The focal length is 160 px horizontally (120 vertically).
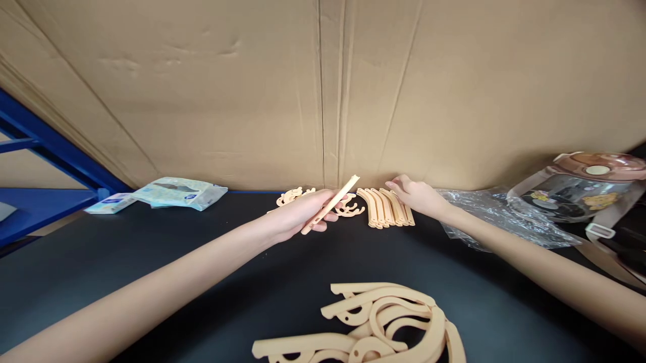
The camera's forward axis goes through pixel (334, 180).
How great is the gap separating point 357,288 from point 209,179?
16.72 inches

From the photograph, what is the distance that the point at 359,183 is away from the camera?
0.394 meters

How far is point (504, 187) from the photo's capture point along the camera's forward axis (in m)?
0.388

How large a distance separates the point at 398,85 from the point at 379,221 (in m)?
0.301

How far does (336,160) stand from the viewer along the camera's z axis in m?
0.345

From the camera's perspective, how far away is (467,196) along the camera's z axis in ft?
1.298

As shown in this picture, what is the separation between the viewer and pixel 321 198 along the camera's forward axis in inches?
8.05

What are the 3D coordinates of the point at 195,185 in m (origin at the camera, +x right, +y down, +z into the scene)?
(-0.310, 0.014, 0.357)

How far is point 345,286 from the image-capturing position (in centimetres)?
20.8

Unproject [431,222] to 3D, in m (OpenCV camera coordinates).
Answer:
(0.196, 0.111, 0.325)

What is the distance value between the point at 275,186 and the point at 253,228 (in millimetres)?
263

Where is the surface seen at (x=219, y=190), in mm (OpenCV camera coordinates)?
(-268, 29, 375)

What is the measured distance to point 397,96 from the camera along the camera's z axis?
0.832 ft

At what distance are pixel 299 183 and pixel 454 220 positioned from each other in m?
0.330

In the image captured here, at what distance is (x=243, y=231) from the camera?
16.0 centimetres

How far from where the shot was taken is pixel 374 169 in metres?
0.362
